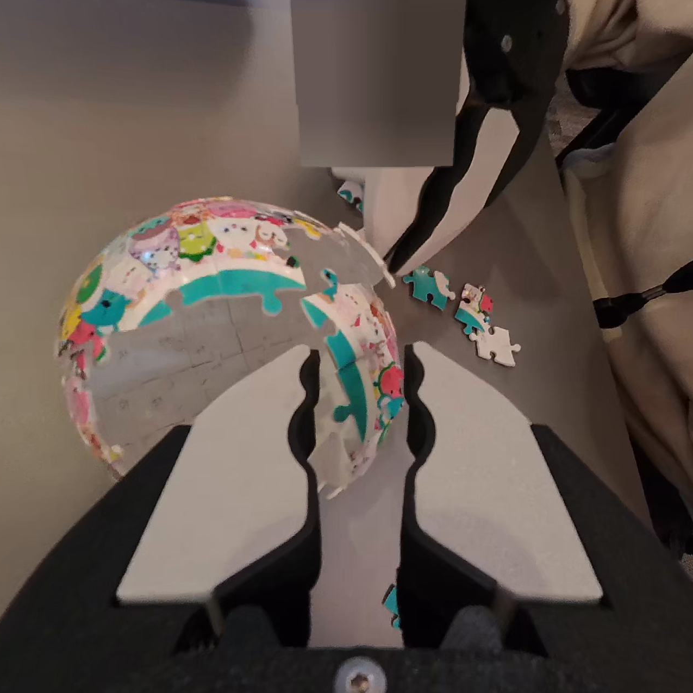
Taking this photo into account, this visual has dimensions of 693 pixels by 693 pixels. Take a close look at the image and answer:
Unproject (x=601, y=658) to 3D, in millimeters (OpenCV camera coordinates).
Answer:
(32, 39, 50)

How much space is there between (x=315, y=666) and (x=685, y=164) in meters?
0.427

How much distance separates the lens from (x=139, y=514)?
0.240 feet

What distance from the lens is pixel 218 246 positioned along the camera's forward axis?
5.19 inches

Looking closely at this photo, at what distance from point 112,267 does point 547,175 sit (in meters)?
0.364

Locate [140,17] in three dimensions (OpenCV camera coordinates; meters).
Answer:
(-0.131, -0.209, 0.307)

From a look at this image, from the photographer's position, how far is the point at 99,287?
13.3 cm

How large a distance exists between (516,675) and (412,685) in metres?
0.012

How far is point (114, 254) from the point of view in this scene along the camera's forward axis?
0.140 meters

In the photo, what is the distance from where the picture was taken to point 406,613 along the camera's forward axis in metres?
0.233

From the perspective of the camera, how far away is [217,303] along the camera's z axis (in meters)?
0.127

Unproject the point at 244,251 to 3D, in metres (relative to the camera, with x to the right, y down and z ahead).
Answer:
(-0.029, -0.027, 0.132)

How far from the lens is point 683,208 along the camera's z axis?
336 mm

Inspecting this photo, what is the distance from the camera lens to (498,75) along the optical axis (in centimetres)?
20.1

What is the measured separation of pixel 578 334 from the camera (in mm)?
338
